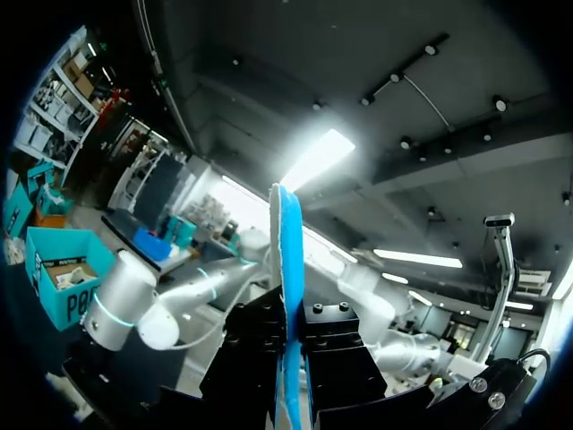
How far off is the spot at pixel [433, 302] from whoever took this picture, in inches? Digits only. 184.0
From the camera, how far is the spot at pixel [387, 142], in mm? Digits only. 2190
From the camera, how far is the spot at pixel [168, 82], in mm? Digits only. 2533
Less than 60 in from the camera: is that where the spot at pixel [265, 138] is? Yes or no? no
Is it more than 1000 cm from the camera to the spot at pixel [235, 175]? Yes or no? no
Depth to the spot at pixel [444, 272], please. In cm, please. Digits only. 382.8
